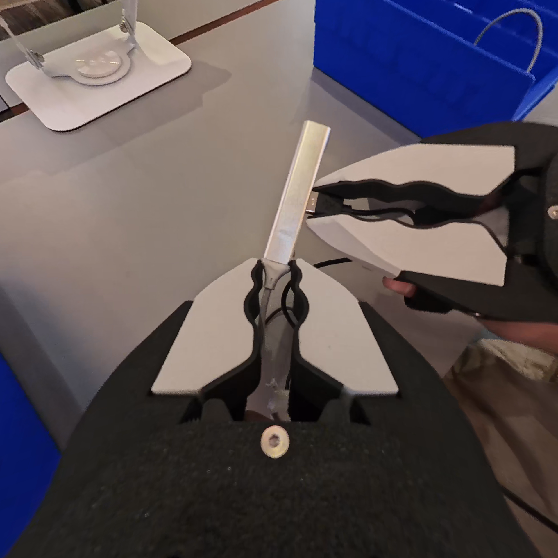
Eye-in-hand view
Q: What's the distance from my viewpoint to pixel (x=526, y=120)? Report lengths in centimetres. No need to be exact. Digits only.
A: 34
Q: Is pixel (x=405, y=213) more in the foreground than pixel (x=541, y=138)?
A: nope
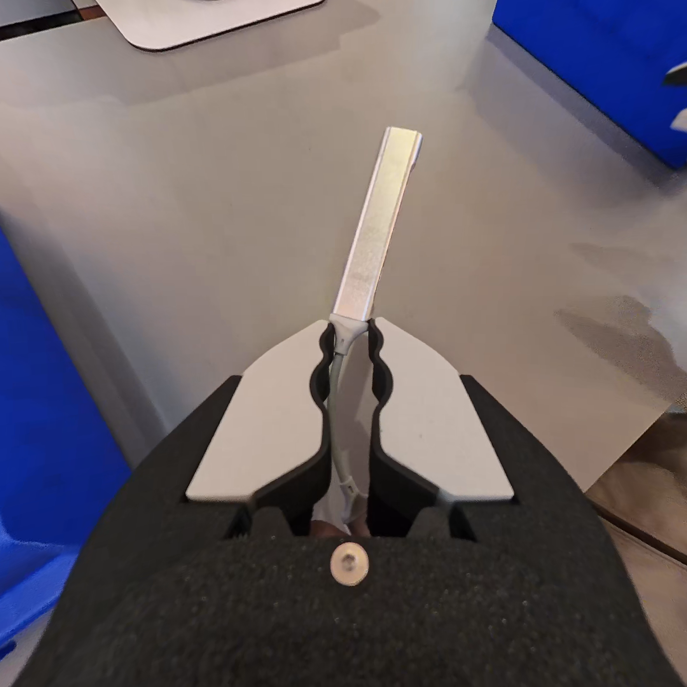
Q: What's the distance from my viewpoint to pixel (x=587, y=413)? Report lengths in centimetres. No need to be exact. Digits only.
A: 21
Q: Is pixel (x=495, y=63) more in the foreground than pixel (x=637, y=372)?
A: nope
